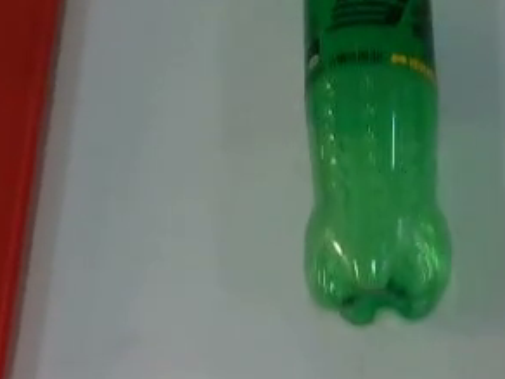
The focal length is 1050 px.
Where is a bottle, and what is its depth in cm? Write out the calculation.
Pixel: (377, 231)
Edges: (306, 82), (434, 82)
Apparent size = 434 - 306 = 128 px
Physical size ≈ 5.5 cm
Distance = focal length · physical size / apparent size = 1050 · 5.5 / 128 = 45.1 cm
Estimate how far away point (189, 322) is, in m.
0.470
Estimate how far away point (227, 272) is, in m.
0.478
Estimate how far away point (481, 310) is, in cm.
45.4
